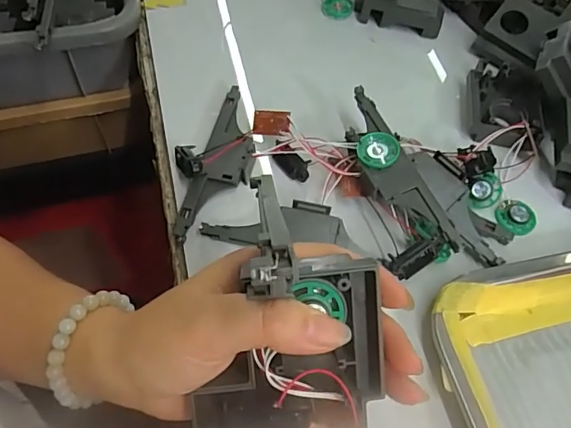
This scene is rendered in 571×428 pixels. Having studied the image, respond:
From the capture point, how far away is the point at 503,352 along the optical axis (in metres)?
0.301

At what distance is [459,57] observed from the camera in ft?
1.460

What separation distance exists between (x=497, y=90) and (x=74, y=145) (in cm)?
43.4

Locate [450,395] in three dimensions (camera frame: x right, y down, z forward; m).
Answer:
(0.094, 0.103, 0.274)

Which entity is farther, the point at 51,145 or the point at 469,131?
the point at 51,145

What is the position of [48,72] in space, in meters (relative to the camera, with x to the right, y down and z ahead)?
(-0.215, -0.129, 0.430)

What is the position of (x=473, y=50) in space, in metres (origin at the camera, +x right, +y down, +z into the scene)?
(0.175, -0.152, 0.443)

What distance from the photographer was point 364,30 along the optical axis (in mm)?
461

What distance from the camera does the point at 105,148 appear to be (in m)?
0.547

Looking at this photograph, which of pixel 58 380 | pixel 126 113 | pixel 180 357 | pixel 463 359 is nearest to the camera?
pixel 180 357

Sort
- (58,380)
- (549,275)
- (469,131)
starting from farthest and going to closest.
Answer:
(469,131) > (549,275) > (58,380)

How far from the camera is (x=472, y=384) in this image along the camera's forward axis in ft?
0.888

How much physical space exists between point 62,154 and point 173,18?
0.680 feet

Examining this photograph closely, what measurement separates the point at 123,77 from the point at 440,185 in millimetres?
324

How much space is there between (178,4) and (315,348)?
1.259 ft

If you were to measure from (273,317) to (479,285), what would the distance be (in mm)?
182

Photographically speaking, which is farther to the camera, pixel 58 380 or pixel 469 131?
pixel 469 131

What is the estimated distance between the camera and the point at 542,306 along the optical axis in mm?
317

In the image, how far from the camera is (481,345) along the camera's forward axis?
30.3 cm

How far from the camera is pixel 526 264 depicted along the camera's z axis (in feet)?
1.032

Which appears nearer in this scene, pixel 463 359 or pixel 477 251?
pixel 463 359

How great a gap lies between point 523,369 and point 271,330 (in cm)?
20.0

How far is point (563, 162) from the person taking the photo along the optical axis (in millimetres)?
348
